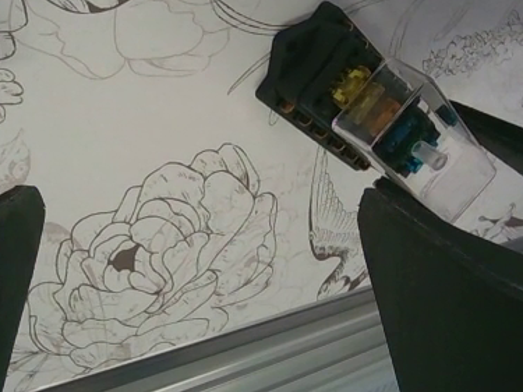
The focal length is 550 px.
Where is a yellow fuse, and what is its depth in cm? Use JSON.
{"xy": [354, 77], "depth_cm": 23.8}
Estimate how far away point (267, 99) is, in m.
0.246
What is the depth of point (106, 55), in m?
0.198
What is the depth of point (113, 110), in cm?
21.0
